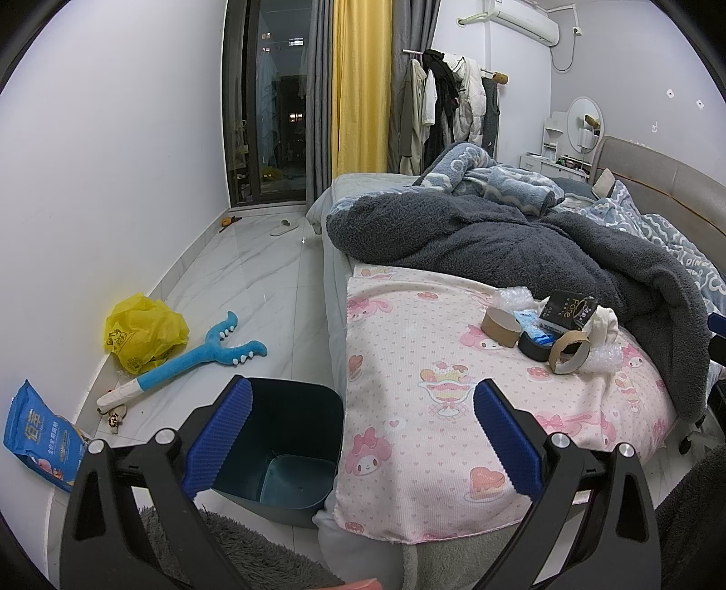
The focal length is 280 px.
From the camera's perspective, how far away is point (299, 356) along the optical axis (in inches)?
35.15

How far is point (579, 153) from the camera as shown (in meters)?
1.607

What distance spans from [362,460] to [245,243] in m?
1.714

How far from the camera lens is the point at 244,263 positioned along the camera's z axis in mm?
1440

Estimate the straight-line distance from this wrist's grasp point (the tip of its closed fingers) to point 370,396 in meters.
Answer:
0.162

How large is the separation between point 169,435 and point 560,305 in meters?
0.387

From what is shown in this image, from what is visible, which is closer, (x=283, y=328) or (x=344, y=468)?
(x=344, y=468)

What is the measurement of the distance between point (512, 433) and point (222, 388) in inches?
34.18

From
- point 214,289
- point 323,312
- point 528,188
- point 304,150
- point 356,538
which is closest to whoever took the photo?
point 356,538

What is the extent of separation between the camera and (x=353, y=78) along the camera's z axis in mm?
1503

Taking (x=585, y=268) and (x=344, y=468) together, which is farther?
(x=585, y=268)

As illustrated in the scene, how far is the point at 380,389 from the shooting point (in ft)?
0.891

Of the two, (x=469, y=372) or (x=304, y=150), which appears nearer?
(x=469, y=372)

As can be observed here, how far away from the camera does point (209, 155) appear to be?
5.358 feet

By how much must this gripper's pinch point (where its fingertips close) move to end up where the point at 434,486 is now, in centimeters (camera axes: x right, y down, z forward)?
(5.9, 11.4, 5.3)

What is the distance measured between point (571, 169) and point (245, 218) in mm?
2719

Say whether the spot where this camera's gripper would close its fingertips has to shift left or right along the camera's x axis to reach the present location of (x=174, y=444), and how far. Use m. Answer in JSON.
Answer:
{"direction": "left", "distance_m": 0.053}

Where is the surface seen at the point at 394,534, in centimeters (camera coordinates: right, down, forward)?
(2.8, 19.6, 17.3)

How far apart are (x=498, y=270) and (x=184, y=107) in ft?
6.019

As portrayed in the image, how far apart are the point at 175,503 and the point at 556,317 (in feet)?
1.235

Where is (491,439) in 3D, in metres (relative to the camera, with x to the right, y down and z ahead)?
(0.049, 0.052, 0.087)

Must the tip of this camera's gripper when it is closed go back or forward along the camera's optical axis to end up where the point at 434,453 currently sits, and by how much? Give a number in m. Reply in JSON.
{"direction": "forward", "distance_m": 0.074}

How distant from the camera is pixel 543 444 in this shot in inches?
2.47

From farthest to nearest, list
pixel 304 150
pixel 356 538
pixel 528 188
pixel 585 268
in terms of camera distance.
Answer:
pixel 304 150
pixel 528 188
pixel 585 268
pixel 356 538

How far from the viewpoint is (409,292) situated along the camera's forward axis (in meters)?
0.393

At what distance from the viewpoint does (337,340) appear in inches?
17.74

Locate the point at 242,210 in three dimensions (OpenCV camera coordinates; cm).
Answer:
(-101.9, -77.5, 215.9)
